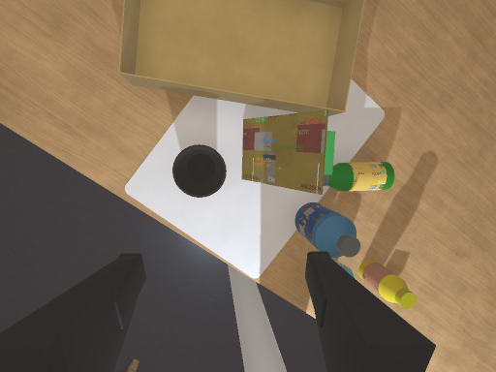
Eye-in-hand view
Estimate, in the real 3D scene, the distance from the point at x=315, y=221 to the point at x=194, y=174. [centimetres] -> 21.8 centimeters
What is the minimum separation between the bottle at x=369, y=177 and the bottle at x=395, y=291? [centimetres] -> 14.9 centimeters
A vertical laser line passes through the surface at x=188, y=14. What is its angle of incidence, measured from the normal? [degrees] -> 0 deg
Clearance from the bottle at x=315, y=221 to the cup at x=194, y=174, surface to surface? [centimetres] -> 15.8 centimeters
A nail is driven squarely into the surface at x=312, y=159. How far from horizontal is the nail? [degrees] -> 28 deg
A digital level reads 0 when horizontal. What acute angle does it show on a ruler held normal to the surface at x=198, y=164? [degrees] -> 90 deg
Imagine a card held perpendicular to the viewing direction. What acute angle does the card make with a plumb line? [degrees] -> 78 deg
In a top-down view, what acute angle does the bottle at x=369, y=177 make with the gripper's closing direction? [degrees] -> 0 deg
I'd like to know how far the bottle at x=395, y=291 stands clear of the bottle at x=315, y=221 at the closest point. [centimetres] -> 11.2 centimeters
